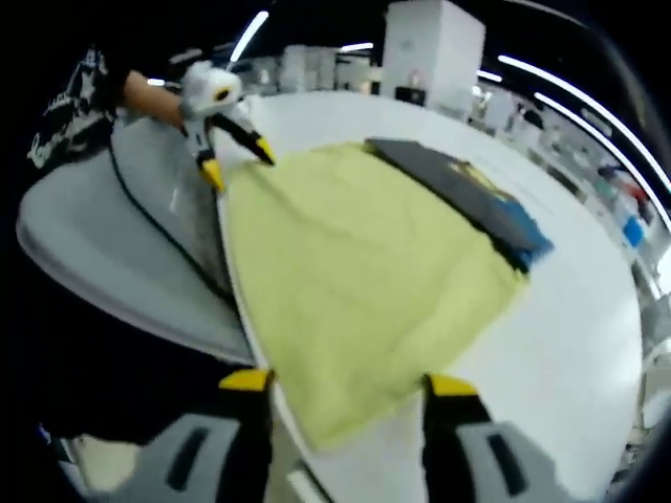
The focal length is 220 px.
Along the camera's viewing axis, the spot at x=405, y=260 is 7.2 inches out.
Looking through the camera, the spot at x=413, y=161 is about 12.5 inches away.
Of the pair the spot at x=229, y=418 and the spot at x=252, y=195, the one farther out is the spot at x=252, y=195.
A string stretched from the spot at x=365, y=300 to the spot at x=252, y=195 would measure 7.4 inches.
